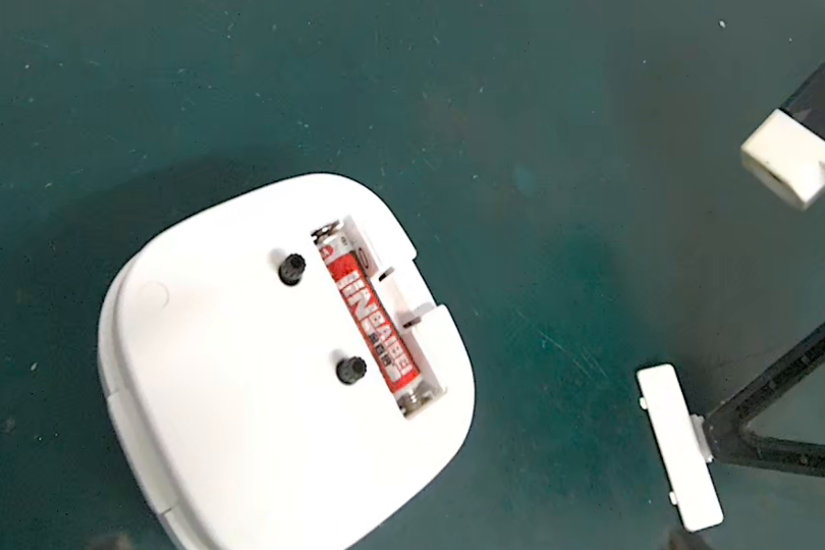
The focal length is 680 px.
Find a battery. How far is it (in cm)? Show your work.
Location: (341, 251)
Edge pixels: (328, 225), (420, 408)
Size in pixels = sqrt((420 - 328)^2 + (408 - 225)^2) = 205 px
Real size: about 5.4 cm
Depth = focal length * real size / size in pixels = 680 * 5.4 / 205 = 17.9 cm
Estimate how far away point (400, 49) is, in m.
0.292
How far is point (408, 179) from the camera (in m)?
0.265
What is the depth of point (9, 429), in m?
0.172
